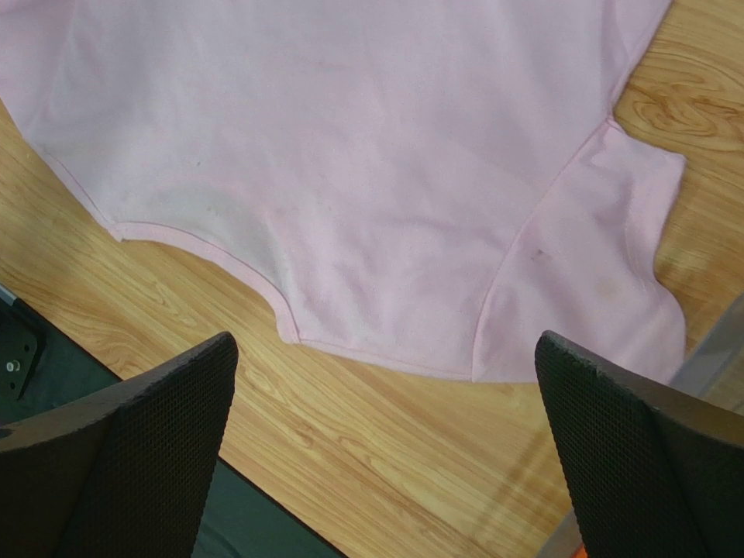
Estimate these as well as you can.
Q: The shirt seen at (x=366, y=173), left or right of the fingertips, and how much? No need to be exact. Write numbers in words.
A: sixteen millimetres left
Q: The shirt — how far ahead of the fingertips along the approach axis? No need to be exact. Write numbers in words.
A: one hundred ninety millimetres
